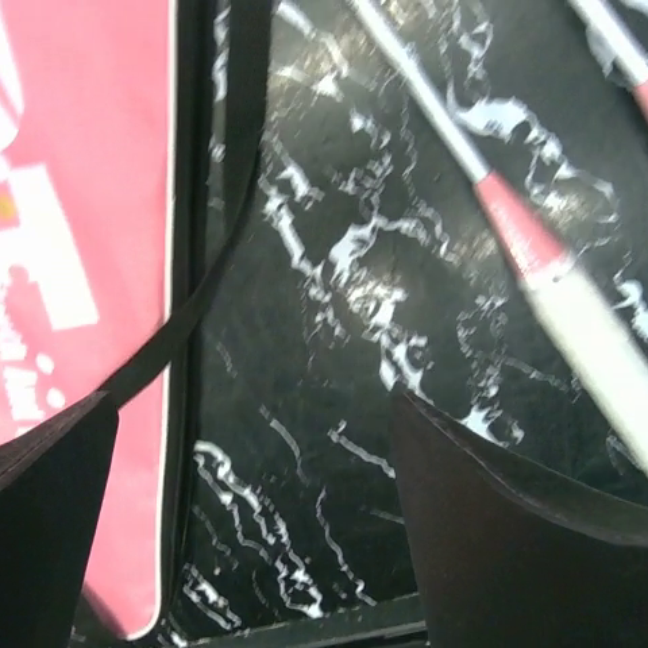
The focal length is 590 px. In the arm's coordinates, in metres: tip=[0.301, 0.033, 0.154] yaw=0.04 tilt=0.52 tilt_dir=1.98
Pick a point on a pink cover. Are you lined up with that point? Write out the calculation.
Pink cover: pixel (0, 97)
Where the gripper would land: (317, 263)
Offset right in the image ≈ -0.146 m
Offset up in the image ≈ 0.075 m
Image right, in the arm's axes = (cos(yaw), sin(yaw)) = (cos(0.04), sin(0.04)) = (0.999, 0.040)
Image up, in the arm's axes = (-sin(yaw), cos(yaw)) = (-0.040, 0.999)
Move = offset right × image right + offset up × image up = -0.146 × (0.999, 0.040) + 0.075 × (-0.040, 0.999) = (-0.149, 0.069) m
Goal = tip + move = (0.301, 0.033) + (-0.149, 0.069) = (0.152, 0.102) m
Distance to move = √((-0.149)² + 0.069²) = 0.164 m
Lined up (within 0.02 m)? 0.164 ≥ 0.02, so no
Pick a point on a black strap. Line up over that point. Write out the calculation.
Black strap: pixel (242, 115)
Where the gripper would land: (317, 263)
Offset right in the image ≈ -0.036 m
Offset up in the image ≈ 0.068 m
Image right, in the arm's axes = (cos(yaw), sin(yaw)) = (cos(0.04), sin(0.04)) = (0.999, 0.040)
Image up, in the arm's axes = (-sin(yaw), cos(yaw)) = (-0.040, 0.999)
Move = offset right × image right + offset up × image up = -0.036 × (0.999, 0.040) + 0.068 × (-0.040, 0.999) = (-0.039, 0.066) m
Goal = tip + move = (0.301, 0.033) + (-0.039, 0.066) = (0.262, 0.099) m
Distance to move = √((-0.039)² + 0.066²) = 0.077 m
Lined up to begin with (within 0.02 m)? 0.077 ≥ 0.02, so no
